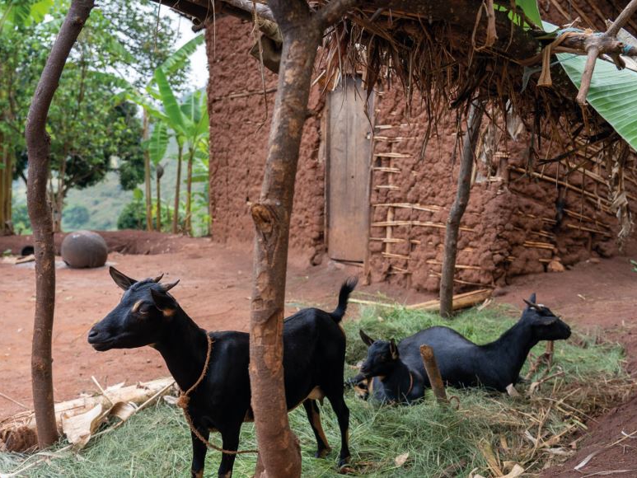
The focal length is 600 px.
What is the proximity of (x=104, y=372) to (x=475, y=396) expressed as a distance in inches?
141

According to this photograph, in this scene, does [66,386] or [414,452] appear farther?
[66,386]

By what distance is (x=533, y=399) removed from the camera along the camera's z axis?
5.04 meters

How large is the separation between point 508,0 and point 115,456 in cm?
375

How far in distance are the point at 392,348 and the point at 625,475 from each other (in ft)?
6.83

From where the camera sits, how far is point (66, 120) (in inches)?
601

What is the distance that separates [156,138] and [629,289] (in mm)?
12337

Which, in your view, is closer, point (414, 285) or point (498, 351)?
point (498, 351)

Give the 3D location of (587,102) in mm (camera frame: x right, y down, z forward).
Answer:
(1576, -800, 3546)

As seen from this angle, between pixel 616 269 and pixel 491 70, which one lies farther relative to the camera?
pixel 616 269

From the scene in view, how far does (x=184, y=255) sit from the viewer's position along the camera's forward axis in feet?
40.7

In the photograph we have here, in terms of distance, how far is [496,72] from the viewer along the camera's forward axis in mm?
3699

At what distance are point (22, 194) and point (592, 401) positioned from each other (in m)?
42.1

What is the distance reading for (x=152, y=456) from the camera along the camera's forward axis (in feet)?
13.4

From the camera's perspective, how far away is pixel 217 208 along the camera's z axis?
12595 mm

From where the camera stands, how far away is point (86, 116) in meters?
15.6

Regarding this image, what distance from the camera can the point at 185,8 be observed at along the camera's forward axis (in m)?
3.43

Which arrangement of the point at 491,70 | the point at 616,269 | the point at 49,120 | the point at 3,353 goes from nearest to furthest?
the point at 491,70
the point at 3,353
the point at 616,269
the point at 49,120

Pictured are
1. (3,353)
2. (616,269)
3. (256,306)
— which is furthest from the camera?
(616,269)

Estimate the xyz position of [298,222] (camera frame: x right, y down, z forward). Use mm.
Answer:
(-346, -296, 10586)

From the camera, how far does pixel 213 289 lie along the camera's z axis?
31.1ft

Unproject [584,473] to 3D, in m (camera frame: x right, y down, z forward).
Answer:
(1.53, 1.35, 3.48)

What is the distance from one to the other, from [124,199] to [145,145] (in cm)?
2081
